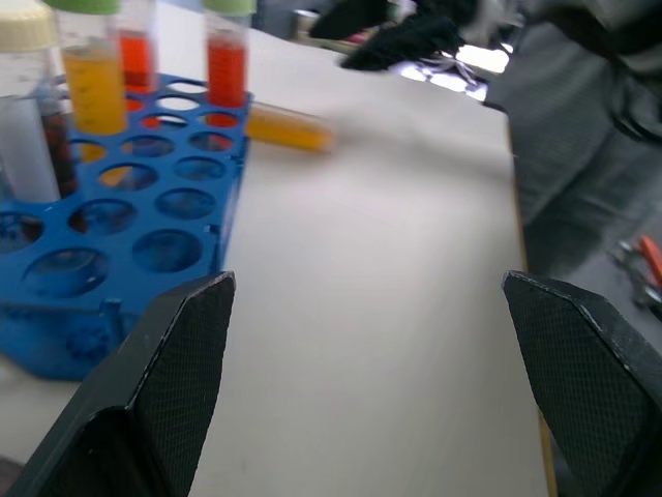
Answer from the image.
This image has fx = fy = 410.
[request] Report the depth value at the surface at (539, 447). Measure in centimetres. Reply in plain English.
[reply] In this image, the depth of the surface at (539, 447) is roughly 18.4 centimetres.
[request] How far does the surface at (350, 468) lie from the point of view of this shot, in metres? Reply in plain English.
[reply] The depth of the surface at (350, 468) is 0.161 metres.
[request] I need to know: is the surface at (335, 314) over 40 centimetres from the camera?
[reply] No.
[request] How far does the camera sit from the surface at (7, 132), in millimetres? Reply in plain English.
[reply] The surface at (7, 132) sits 162 millimetres from the camera.
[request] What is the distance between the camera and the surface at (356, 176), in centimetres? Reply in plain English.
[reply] The z-distance from the camera to the surface at (356, 176) is 34.2 centimetres.
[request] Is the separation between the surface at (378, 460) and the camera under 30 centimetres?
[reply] Yes.
